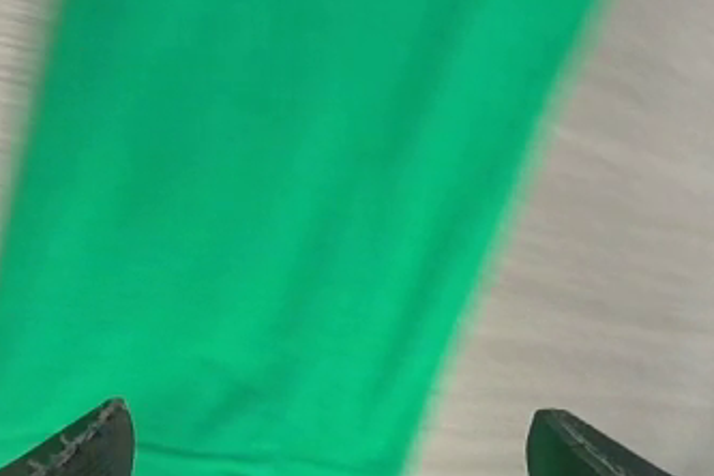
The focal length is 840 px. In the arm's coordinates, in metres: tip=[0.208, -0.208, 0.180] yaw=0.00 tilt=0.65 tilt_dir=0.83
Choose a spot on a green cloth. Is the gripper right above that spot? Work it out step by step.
Green cloth: pixel (326, 5)
Spot straight below the gripper: (115, 205)
Error right in the picture: about 0.078 m
Error up in the picture: about 0.062 m
Picture right, in the arm's axes = (cos(yaw), sin(yaw)) = (cos(0.00), sin(0.00)) = (1.000, 0.000)
Picture up, in the arm's axes = (-sin(yaw), cos(yaw)) = (0.000, 1.000)
Move = error right * picture right + error up * picture up = 0.078 * (1.000, 0.000) + 0.062 * (0.000, 1.000) = (0.078, 0.062) m
New position = tip + move = (0.208, -0.208) + (0.078, 0.062) = (0.286, -0.146) m
Length of the move = sqrt(0.078^2 + 0.062^2) = 0.100 m
Lined up (within 0.02 m)? 0.100 >= 0.02, so no
